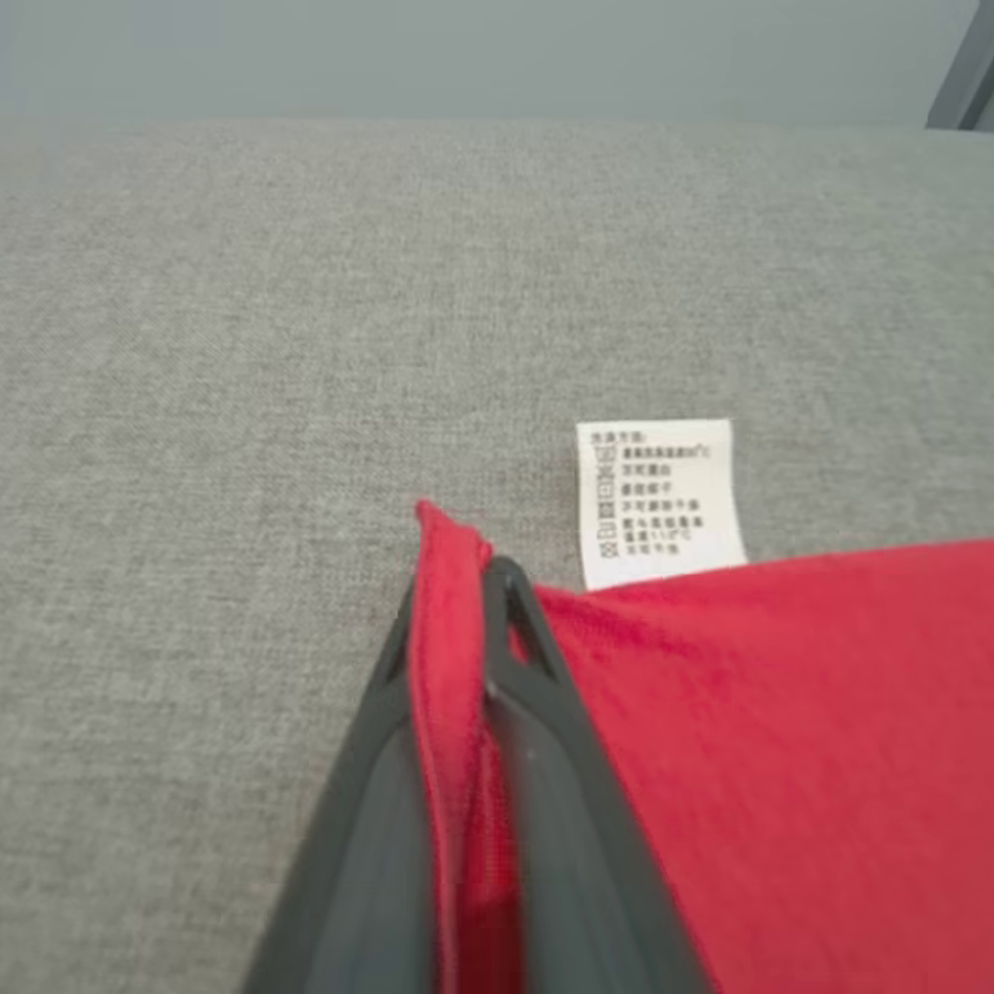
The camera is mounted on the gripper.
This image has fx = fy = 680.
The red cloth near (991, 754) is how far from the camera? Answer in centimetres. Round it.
The red cloth near (991, 754) sits about 9 cm away.

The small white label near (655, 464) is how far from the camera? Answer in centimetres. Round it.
The small white label near (655, 464) sits about 11 cm away.

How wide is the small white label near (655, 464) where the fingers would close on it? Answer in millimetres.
26 mm or so.

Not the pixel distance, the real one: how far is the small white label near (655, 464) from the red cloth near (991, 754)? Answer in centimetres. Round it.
6 cm

